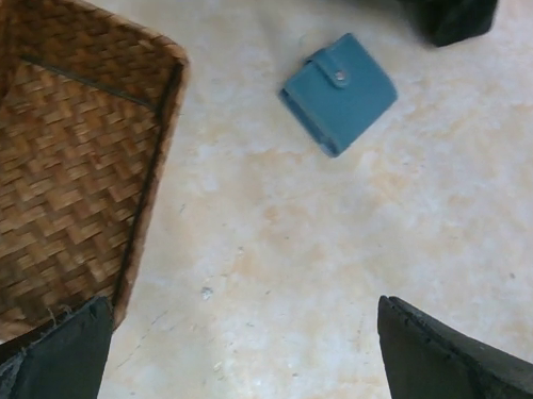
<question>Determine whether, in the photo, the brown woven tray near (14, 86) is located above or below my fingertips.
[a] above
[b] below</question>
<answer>[a] above</answer>
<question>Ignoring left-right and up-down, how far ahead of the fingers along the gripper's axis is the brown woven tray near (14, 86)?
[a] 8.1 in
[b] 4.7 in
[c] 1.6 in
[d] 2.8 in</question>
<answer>[a] 8.1 in</answer>
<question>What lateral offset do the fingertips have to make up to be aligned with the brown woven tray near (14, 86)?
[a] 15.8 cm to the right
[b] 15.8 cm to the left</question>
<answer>[b] 15.8 cm to the left</answer>
